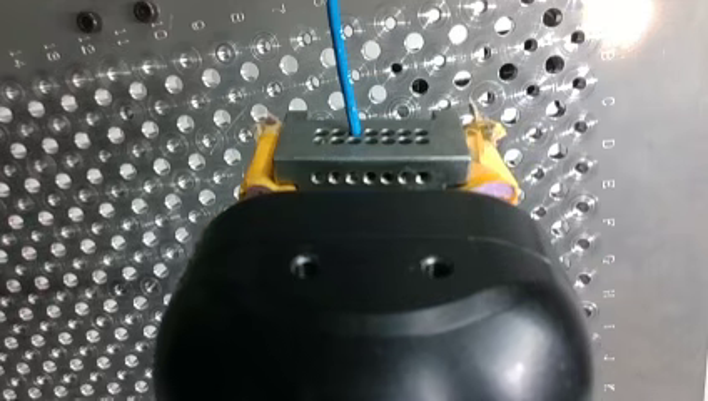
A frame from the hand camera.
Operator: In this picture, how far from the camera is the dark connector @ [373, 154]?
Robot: I'd say 4.7 inches.
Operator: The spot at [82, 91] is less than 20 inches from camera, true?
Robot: Yes.
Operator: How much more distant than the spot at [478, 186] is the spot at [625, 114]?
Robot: 4.3 inches, approximately.
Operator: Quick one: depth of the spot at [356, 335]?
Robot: Depth: 2.7 inches.
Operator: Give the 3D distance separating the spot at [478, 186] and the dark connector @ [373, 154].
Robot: About 1.0 inches.
